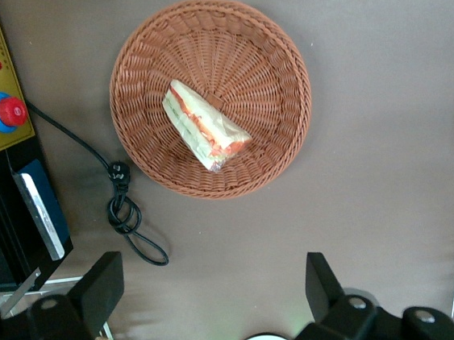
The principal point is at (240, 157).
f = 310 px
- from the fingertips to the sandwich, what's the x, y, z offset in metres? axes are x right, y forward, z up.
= (-0.034, 0.262, 0.096)
